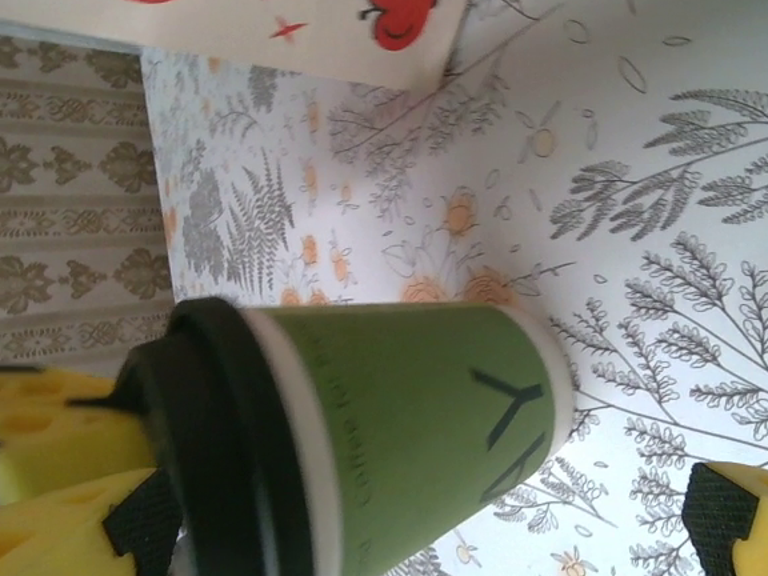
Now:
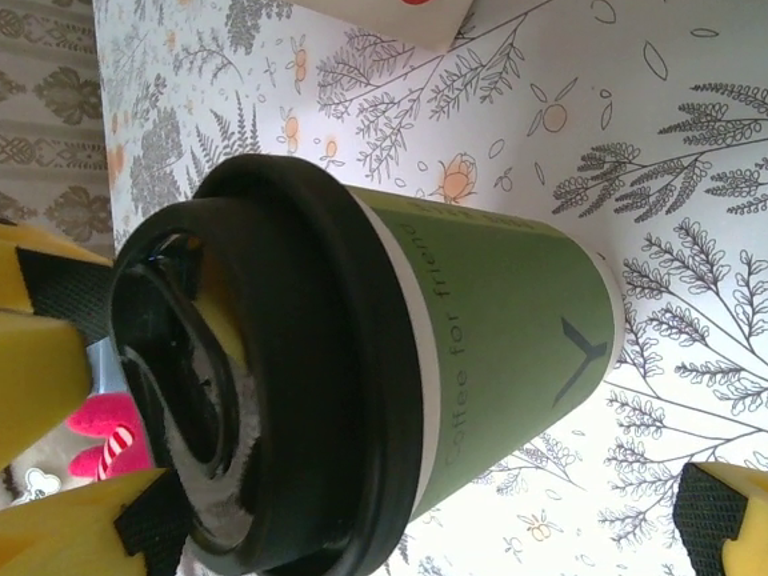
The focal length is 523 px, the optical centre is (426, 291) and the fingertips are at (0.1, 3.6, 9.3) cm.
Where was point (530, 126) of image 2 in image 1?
[520, 153]
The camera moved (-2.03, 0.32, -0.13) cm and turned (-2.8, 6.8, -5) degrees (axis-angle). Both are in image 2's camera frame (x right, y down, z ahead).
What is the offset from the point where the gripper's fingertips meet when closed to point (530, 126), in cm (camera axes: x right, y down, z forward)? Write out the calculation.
In image 1: (520, 153)
Lens distortion: small
Corrected for the turn = (520, 153) rotated by (2.8, -6.8, 5) degrees = (471, 134)
Disparity in x = 471 − 530 = -59 px
Pixels from centre = 471 − 426 = 45 px
Depth = (focal length × move right − pixels from centre × move ahead) / disparity = (523 × (-2.03) − 45 × (-0.13)) / (-59) = (-1061.69 − (-5.85)) / (-59) = -1055.84 / (-59) = 17.9 cm
Right of the camera = (x − centre x) × depth / focal length = (530 − 426) × 17.9 / 523 = 3.6 cm
Down from the camera = (y − centre y) × depth / focal length = (126 − 291) × 17.9 / 523 = -5.6 cm
From the fingertips = (right, down, depth) − fingertips = (3.6, -5.6, 17.9) − (0.1, 3.6, 9.3) = (3.5, -9.2, 8.6) cm
If I closed now, would that point be between the fingertips? no
